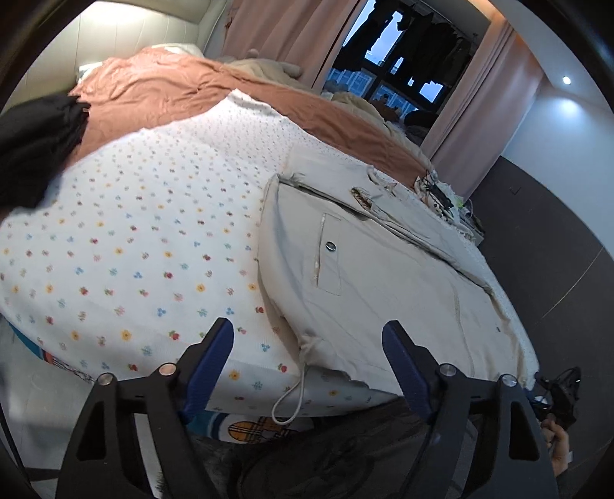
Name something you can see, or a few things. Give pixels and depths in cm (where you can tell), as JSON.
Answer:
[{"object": "rumpled rust-brown duvet", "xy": [184, 92], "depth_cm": 51.9}, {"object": "loose white drawstring", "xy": [294, 391], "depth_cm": 16.3}, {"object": "folded black garment", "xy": [34, 146]}, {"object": "large beige cotton jacket", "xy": [368, 268], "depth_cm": 29.4}, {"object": "bed", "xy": [127, 245], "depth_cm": 16.4}]

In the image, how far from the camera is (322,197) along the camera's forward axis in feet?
1.344

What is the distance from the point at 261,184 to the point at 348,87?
218.8cm

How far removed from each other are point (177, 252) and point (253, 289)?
77mm

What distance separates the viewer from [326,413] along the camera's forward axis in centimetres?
18.6

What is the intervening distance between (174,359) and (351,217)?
341 mm

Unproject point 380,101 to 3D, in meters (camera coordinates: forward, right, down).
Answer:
(1.970, 0.795, -1.665)

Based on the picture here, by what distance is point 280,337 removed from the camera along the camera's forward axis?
0.606 feet

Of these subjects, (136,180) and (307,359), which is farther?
(136,180)

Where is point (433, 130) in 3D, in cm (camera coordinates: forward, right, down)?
(136.6, 95.5, -96.4)

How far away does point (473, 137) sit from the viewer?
1331 millimetres

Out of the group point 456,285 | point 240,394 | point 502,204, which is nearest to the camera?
point 240,394

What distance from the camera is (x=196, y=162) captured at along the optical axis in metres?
0.316

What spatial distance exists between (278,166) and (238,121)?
29.5 centimetres

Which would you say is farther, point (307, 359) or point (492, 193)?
point (492, 193)

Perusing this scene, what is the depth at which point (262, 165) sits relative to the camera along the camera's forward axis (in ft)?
1.362

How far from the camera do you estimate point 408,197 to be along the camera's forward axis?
0.746 m

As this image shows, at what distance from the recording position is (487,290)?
1.667ft
